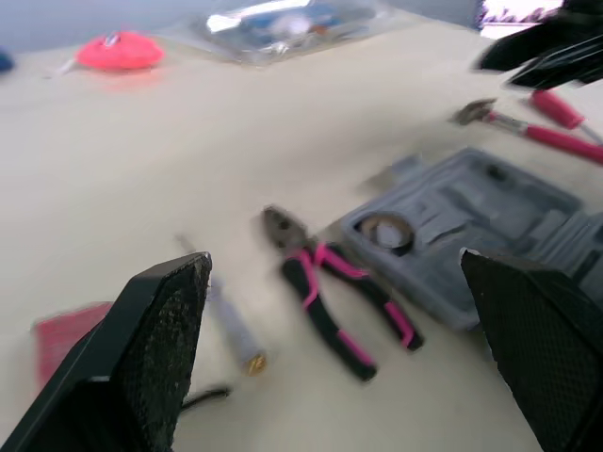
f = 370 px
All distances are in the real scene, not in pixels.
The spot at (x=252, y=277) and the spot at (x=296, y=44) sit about 48 centimetres from each other.
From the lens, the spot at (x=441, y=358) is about 22 centimetres away.
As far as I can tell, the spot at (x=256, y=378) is 20 centimetres from the camera.
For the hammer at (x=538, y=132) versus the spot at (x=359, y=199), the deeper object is the hammer at (x=538, y=132).
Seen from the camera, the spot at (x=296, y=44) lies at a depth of 60 centimetres.
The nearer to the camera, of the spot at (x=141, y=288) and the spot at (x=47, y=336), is the spot at (x=141, y=288).
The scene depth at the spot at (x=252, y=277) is 25 centimetres.
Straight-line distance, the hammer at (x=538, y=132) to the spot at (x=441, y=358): 35 centimetres.
